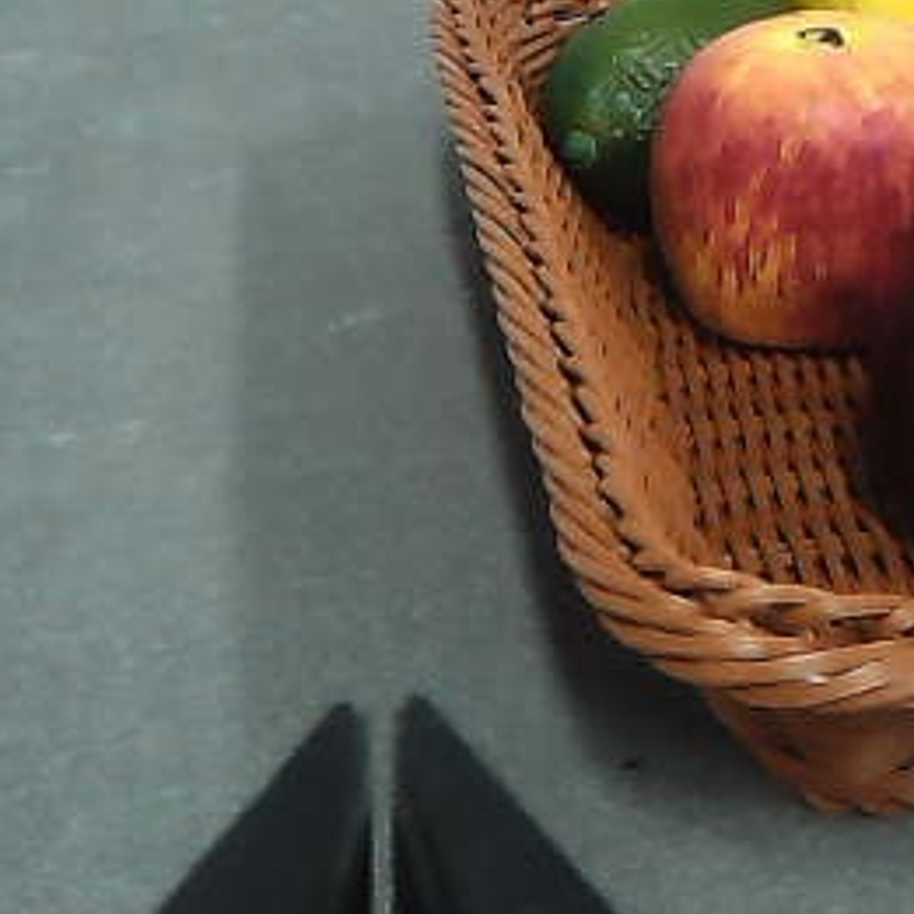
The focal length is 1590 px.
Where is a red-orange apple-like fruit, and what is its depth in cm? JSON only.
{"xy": [821, 127], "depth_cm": 32.0}
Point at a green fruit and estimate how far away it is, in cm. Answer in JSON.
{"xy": [611, 82], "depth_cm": 38.9}
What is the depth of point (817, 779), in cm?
25.1
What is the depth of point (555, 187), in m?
0.37
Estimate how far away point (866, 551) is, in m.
0.30
